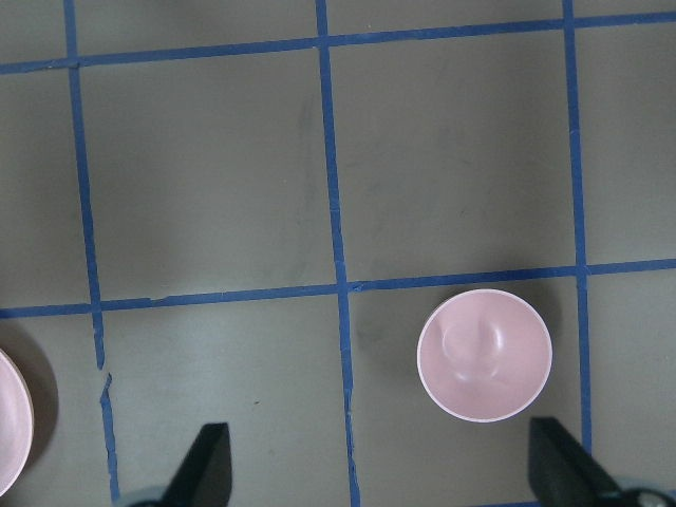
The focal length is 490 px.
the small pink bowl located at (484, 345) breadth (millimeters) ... 117
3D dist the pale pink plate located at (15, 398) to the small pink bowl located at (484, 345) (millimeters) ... 463
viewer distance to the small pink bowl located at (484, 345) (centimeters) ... 48.1
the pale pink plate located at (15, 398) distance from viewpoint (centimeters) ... 47.9
